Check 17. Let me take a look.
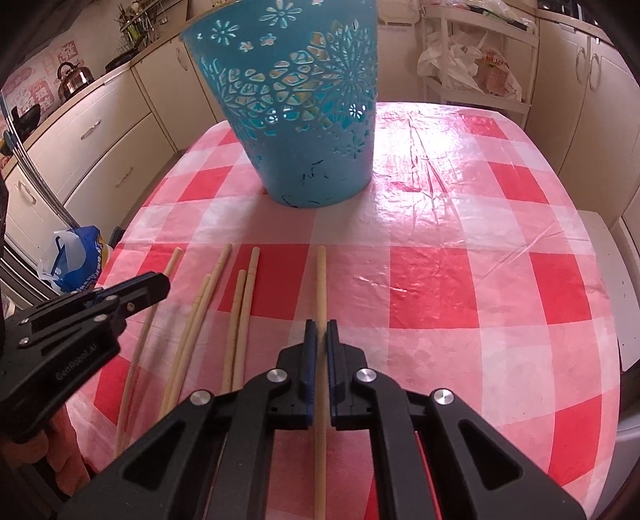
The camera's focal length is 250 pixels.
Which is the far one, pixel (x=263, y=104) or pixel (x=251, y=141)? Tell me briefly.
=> Pixel (x=251, y=141), I'd say.
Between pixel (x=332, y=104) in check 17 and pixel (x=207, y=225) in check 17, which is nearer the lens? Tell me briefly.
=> Pixel (x=332, y=104) in check 17, by the look of it.
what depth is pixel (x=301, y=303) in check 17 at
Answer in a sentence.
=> It's roughly 5.8 inches from the lens.
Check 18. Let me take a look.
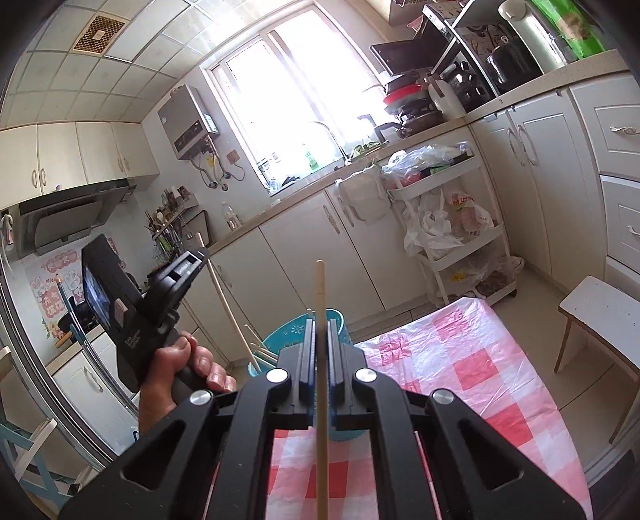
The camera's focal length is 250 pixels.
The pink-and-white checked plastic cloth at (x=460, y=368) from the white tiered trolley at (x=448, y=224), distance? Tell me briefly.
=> Roughly 26.8 inches.
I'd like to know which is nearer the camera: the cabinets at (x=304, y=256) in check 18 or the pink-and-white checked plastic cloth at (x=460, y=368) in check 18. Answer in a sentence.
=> Pretty sure it's the pink-and-white checked plastic cloth.
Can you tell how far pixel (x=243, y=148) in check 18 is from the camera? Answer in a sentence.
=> Its depth is about 61.4 inches.
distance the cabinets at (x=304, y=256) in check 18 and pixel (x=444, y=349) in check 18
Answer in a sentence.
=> My estimate is 35.7 inches.
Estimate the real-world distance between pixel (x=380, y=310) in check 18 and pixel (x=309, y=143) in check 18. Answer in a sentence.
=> It comes to 45.9 inches.
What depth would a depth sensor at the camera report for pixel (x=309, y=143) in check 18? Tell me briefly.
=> Roughly 59.7 inches.
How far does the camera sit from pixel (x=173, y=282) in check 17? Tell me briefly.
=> 6.8 inches from the camera.
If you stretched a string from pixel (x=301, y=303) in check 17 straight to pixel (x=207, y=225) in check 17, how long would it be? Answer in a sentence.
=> That's roughly 4.8 inches.
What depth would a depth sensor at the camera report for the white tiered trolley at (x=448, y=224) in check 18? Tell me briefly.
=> About 32.6 inches.
